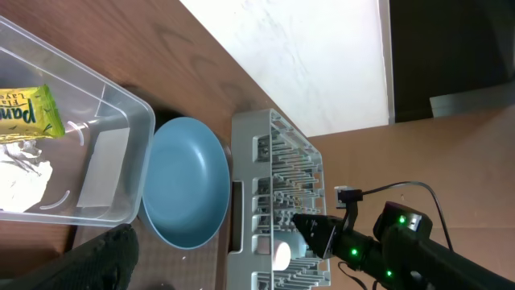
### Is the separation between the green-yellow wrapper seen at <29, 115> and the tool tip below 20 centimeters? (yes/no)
no

